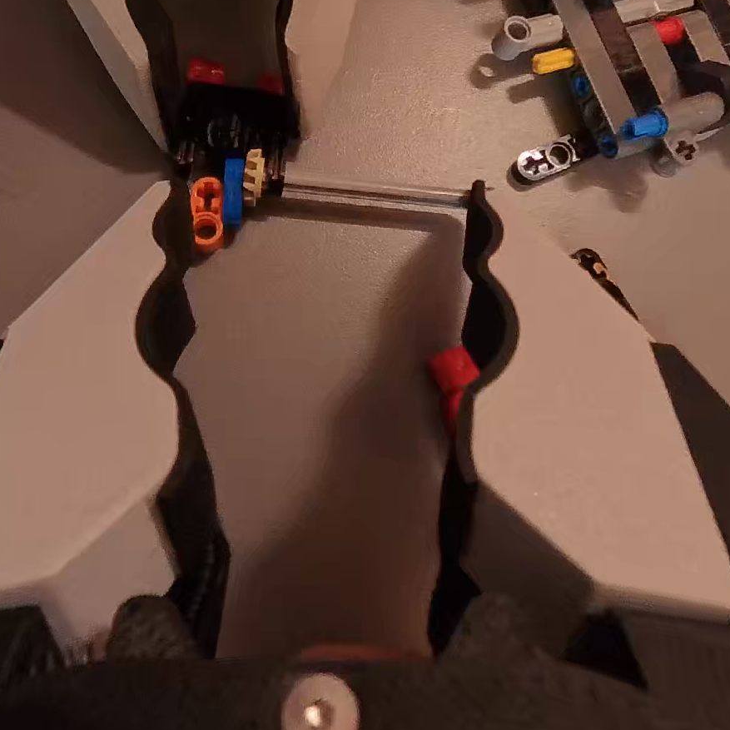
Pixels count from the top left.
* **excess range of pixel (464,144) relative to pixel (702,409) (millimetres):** 75
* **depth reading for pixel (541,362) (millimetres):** 90
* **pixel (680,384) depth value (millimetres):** 89
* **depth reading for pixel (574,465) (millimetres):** 78
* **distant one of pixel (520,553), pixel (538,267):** pixel (538,267)
